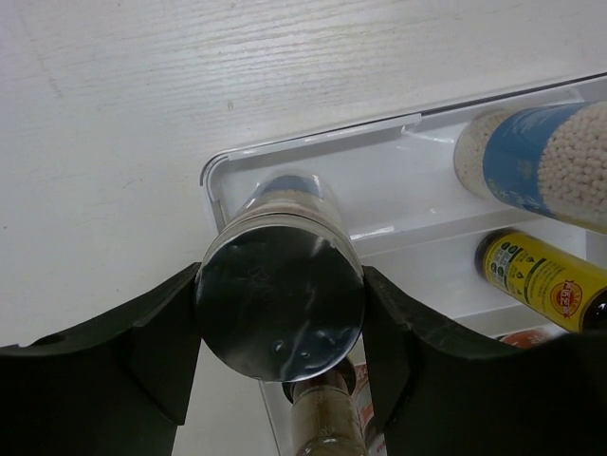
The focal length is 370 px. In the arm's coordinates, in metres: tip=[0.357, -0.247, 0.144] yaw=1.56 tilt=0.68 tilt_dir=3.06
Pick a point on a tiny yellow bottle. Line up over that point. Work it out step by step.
Tiny yellow bottle: pixel (563, 287)
Going straight down, the gripper lands at: (282, 273)
Offset right in the image ~ 0.151 m
Offset up in the image ~ -0.022 m
Image right, in the arm's axes = (cos(yaw), sin(yaw)) = (cos(1.56), sin(1.56)) = (0.011, 1.000)
Image up, in the arm's axes = (-sin(yaw), cos(yaw)) = (-1.000, 0.011)
Move = offset right * image right + offset up * image up = 0.151 * (0.011, 1.000) + (-0.022) * (-1.000, 0.011) = (0.024, 0.151) m
Goal = tip + move = (0.357, -0.247) + (0.024, 0.151) = (0.381, -0.096) m
Length of the move = sqrt(0.024**2 + 0.151**2) = 0.153 m
Lined up before moving (within 0.02 m)? 0.153 >= 0.02, so no
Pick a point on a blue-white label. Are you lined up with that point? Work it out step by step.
Blue-white label: pixel (515, 146)
Going straight down, the gripper lands at: (282, 273)
Offset right in the image ~ 0.123 m
Offset up in the image ~ 0.051 m
Image right, in the arm's axes = (cos(yaw), sin(yaw)) = (cos(1.56), sin(1.56)) = (0.011, 1.000)
Image up, in the arm's axes = (-sin(yaw), cos(yaw)) = (-1.000, 0.011)
Move = offset right * image right + offset up * image up = 0.123 * (0.011, 1.000) + 0.051 * (-1.000, 0.011) = (-0.050, 0.124) m
Goal = tip + move = (0.357, -0.247) + (-0.050, 0.124) = (0.307, -0.123) m
Length of the move = sqrt((-0.050)**2 + 0.124**2) = 0.134 m
Lined up (within 0.02 m)? 0.134 >= 0.02, so no
